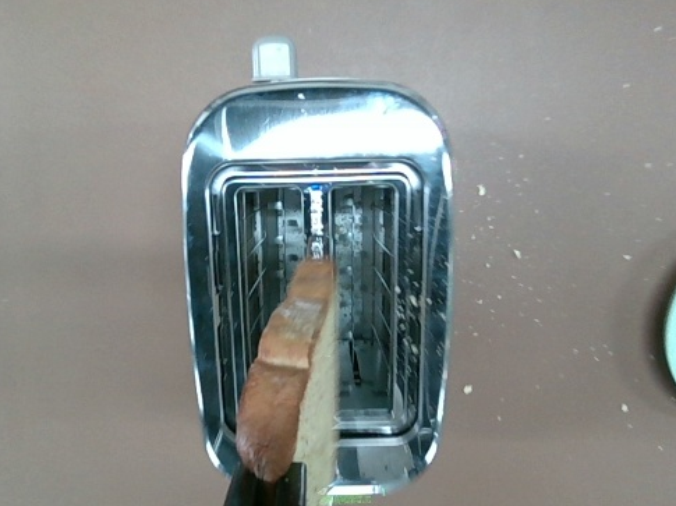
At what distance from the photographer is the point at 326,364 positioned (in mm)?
190

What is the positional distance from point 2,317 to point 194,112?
0.264 meters

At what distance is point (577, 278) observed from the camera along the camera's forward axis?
0.496 meters

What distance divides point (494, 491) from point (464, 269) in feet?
0.746

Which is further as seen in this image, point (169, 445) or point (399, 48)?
point (169, 445)

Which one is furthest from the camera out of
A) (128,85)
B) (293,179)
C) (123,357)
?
(123,357)

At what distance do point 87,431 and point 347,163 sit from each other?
39.7cm

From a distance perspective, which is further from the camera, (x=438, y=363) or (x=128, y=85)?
(x=128, y=85)

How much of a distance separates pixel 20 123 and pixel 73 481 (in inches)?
13.66

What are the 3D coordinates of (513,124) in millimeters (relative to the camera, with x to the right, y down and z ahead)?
(147, -107, 472)

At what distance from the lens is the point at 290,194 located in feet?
0.993

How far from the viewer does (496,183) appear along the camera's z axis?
0.480m

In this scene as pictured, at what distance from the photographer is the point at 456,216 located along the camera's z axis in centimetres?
48.3

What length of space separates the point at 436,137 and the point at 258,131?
94 mm

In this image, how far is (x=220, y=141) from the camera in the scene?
28.6cm

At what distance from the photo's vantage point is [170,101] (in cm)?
45.6

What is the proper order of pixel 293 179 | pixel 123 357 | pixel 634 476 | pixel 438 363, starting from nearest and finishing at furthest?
pixel 293 179 < pixel 438 363 < pixel 123 357 < pixel 634 476

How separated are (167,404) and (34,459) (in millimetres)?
153

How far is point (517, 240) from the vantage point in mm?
488

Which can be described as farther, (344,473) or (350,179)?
(344,473)

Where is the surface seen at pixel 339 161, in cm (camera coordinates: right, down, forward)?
(0.0, -4.8, 28.9)

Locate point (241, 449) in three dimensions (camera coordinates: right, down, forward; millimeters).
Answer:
(-28, 56, 150)

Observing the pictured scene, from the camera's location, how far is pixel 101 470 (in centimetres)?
51.0
